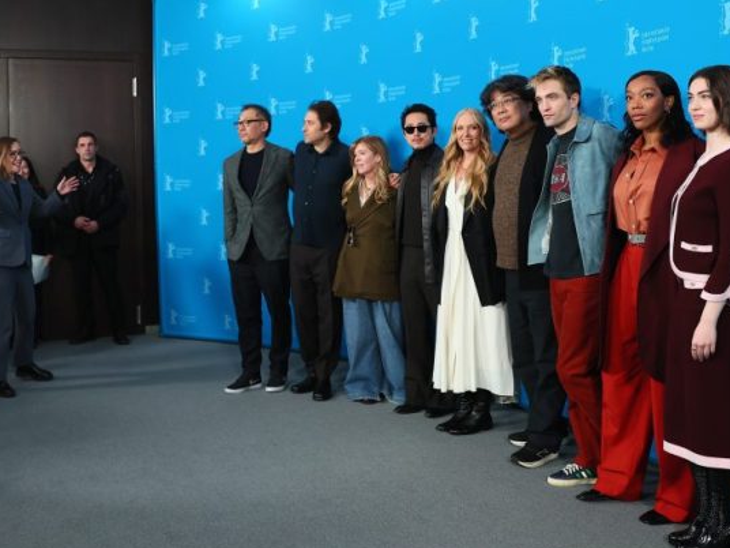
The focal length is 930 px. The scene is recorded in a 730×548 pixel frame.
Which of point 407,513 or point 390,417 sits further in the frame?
point 390,417

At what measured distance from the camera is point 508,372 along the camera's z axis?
4.27m

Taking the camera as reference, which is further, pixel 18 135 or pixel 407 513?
pixel 18 135

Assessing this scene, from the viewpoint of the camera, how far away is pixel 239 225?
17.4 feet

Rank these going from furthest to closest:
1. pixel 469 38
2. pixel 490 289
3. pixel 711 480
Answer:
pixel 469 38, pixel 490 289, pixel 711 480

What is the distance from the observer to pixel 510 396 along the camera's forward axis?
4331mm

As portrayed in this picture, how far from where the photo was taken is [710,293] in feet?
9.06

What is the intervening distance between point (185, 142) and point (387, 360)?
9.68 feet

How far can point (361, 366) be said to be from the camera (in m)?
5.12

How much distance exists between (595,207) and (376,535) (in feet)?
4.61

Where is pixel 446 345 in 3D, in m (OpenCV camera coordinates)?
(0.39, 0.34, 4.46)

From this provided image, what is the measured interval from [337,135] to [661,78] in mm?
2333

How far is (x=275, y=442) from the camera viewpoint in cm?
429

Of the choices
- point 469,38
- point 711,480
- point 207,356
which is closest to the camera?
point 711,480

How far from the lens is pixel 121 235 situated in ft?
24.3

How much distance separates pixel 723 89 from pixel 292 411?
2.86 metres

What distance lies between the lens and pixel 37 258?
6603 millimetres

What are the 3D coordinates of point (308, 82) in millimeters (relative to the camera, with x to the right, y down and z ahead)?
(-385, -1303, 6303)

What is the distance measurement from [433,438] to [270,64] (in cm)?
332

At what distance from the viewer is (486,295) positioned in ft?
13.6

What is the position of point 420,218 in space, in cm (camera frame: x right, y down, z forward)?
(27, -27, 459)

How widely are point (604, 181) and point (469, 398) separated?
4.93ft

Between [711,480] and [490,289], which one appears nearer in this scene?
[711,480]
